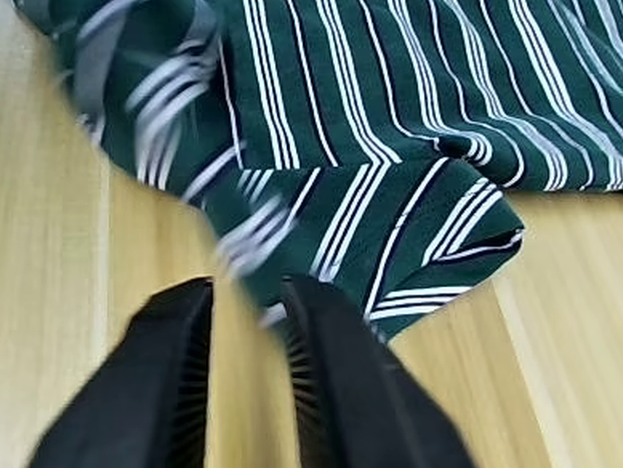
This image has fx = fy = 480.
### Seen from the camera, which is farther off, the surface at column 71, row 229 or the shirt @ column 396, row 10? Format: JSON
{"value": "shirt @ column 396, row 10"}

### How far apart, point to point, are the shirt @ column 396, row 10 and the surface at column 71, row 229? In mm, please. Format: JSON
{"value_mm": 172}

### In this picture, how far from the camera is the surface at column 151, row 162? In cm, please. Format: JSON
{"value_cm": 16.0}

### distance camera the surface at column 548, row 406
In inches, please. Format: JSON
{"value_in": 7.2}

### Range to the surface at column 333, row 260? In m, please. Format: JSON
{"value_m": 0.163}

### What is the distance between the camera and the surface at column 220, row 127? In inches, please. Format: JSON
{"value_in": 6.7}

